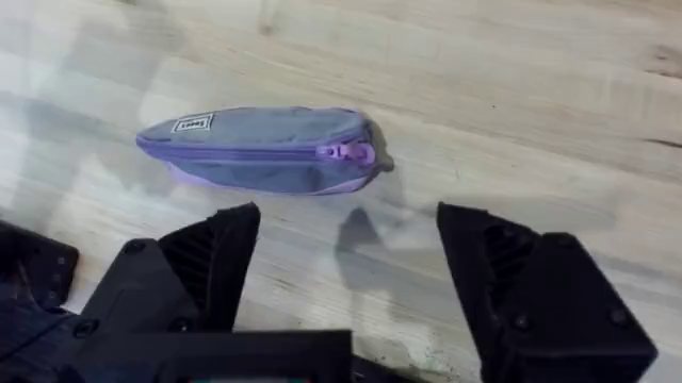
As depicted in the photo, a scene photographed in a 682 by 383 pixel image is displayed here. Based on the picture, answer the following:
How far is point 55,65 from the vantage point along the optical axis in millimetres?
461

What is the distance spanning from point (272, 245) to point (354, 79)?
7.54 inches

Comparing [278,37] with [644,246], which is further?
[278,37]

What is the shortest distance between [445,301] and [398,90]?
0.212m

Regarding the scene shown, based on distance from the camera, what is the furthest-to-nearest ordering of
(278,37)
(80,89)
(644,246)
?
(80,89) → (278,37) → (644,246)

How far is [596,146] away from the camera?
358mm

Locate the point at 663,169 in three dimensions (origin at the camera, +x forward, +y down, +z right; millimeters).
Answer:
(348, -15, 284)

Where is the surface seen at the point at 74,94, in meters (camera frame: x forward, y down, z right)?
(0.454, -0.108, -0.317)

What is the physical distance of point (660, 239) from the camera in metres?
0.347

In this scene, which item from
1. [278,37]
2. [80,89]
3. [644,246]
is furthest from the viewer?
[80,89]

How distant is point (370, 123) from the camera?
0.394 meters

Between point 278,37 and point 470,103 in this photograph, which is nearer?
point 470,103

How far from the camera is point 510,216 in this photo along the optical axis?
36.8 cm

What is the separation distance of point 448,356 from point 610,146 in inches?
9.73

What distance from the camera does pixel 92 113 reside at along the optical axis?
0.449 m

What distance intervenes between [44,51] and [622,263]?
26.03 inches

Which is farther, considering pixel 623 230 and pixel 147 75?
pixel 147 75

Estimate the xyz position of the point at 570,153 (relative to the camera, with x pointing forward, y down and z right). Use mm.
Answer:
(361, -30, 208)

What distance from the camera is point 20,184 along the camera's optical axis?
462mm

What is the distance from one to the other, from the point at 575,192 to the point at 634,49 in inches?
5.52

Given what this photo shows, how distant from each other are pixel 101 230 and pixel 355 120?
0.322 m

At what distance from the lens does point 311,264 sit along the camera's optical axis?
399 millimetres

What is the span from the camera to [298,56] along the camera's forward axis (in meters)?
0.410
